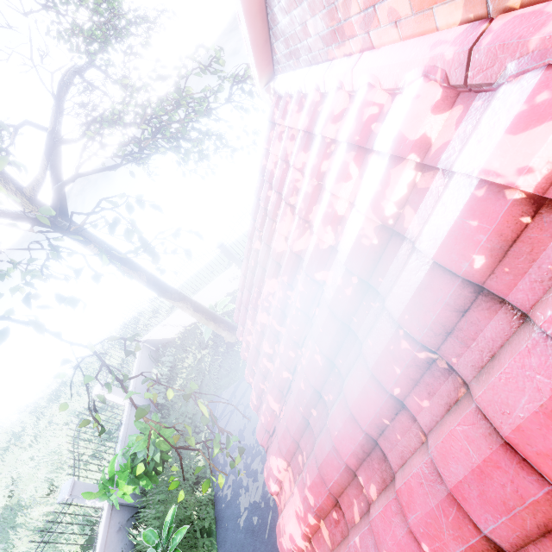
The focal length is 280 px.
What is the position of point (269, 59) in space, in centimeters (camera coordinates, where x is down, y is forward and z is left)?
(-305, 390, 9)

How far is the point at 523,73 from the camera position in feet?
3.62

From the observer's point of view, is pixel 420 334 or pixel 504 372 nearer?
pixel 504 372

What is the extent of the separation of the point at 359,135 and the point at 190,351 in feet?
40.3

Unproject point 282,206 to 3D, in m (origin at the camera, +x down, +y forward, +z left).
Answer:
(-0.92, 3.65, -0.09)

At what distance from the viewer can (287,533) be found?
9.61ft

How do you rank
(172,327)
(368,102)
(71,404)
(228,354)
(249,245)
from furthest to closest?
1. (71,404)
2. (172,327)
3. (228,354)
4. (249,245)
5. (368,102)

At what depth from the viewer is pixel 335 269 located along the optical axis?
232 cm

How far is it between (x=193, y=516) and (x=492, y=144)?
1018 cm

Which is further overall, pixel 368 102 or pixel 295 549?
pixel 295 549

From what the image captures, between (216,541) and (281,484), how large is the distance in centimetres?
567

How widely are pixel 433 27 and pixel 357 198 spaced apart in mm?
1026

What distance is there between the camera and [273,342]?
150 inches

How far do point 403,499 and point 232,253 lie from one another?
1139 cm

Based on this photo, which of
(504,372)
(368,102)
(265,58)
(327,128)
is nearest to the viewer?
(504,372)

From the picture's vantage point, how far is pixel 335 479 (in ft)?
7.13

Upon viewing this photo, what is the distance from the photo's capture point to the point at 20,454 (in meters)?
15.7

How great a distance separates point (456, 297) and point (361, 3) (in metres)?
2.00

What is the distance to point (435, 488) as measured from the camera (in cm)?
133

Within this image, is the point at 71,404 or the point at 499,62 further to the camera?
the point at 71,404

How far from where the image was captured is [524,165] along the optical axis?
1055 mm

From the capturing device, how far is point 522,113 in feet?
3.52

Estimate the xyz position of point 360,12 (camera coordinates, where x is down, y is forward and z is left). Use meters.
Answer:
(-1.81, 1.89, -0.58)
